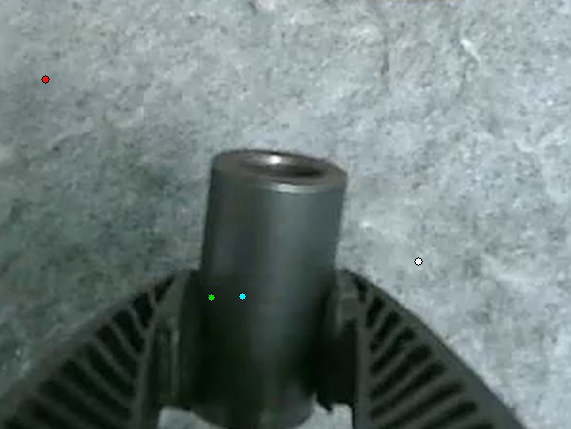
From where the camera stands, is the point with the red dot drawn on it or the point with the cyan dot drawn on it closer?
the point with the cyan dot drawn on it
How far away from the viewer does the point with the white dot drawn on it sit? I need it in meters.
about 0.18 m
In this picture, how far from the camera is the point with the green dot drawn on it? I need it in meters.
about 0.12 m
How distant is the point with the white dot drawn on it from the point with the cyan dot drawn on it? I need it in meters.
about 0.07 m
